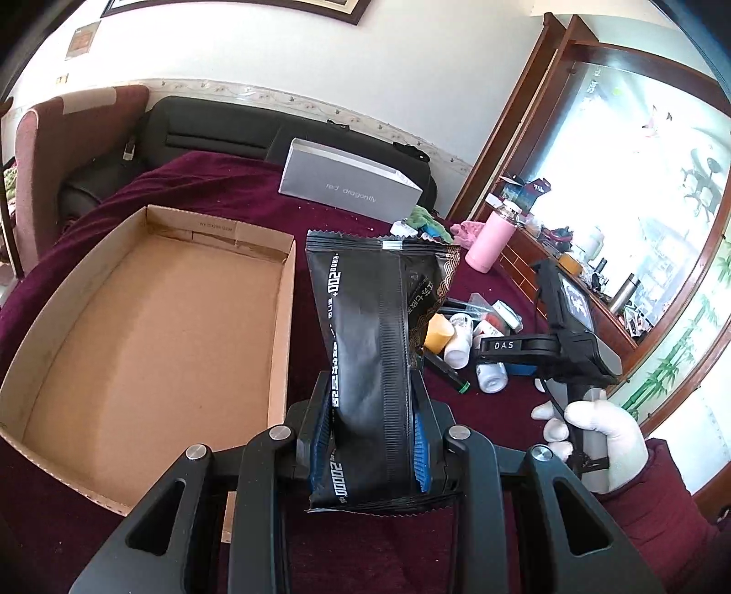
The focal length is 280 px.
(1) i need the depth for the grey box at (352, 182)
Answer in inches.
Solution: Maybe 20.1 inches.
(2) Say whether the tall black snack packet at (370, 329) is located less than 6 inches from the camera that shot this. (Y/N)
Solution: Y
(3) For the spot at pixel (263, 97) and the open cardboard box at (287, 292), whose distance to the camera is larger?
Solution: Probably the spot at pixel (263, 97).
(4) Which is farther away in this picture, the spot at pixel (267, 458) or the spot at pixel (161, 373)?
Solution: The spot at pixel (161, 373) sits farther back.
(5) When you look at this picture and think about how far things are from the camera, which would you say is nearer, the spot at pixel (503, 397) or the spot at pixel (244, 200)?
Solution: the spot at pixel (503, 397)
(6) The spot at pixel (277, 364) or the spot at pixel (254, 452), farther from camera?
Solution: The spot at pixel (277, 364) is further away.
(7) how far the tall black snack packet at (370, 329) from the open cardboard box at (287, 292)
Answer in inches.
Solution: About 6.8 inches, straight-line.
